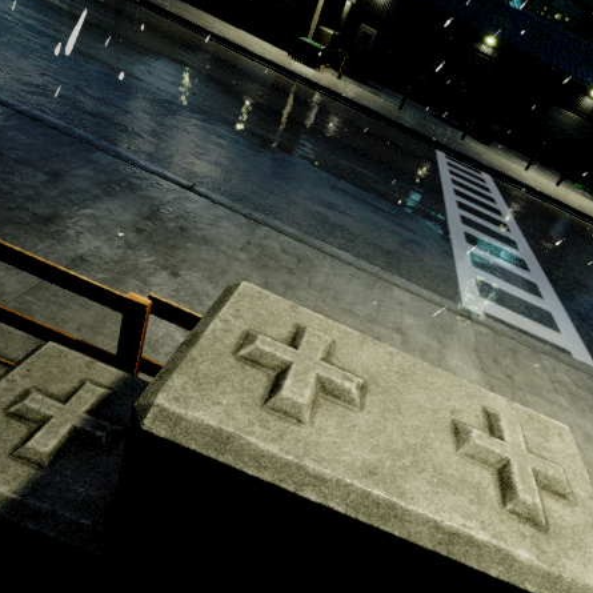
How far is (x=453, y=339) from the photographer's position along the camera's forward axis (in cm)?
611

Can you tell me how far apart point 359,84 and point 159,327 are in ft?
87.9

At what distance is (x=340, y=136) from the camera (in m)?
14.6

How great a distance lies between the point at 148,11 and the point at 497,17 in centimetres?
2456

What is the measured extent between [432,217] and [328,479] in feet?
35.4

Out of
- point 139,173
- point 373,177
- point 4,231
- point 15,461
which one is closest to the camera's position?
point 15,461

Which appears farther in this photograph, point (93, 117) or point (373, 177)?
point (373, 177)

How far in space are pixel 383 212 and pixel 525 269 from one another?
411 cm

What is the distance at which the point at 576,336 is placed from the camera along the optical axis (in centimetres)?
845

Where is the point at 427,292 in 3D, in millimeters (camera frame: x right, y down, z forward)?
(2185, -57, 6949)

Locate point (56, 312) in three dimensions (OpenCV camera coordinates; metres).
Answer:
(-2.16, 0.15, 4.04)

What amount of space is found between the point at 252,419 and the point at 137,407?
386mm

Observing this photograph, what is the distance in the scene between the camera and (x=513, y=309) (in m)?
8.38

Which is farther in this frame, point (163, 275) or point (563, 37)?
point (563, 37)

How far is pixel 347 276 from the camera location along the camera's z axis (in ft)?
21.2

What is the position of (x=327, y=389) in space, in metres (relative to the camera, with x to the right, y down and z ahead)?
(0.13, 0.38, 1.73)

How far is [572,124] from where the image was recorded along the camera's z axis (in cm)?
3486

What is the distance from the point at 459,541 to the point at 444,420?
529mm

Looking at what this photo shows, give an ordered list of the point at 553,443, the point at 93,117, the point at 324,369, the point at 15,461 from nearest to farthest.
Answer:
the point at 324,369, the point at 553,443, the point at 15,461, the point at 93,117

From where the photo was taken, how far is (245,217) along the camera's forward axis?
683 centimetres

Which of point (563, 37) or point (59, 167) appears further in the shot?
point (563, 37)

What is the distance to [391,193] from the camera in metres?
11.6

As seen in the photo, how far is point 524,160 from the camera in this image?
28.6 m
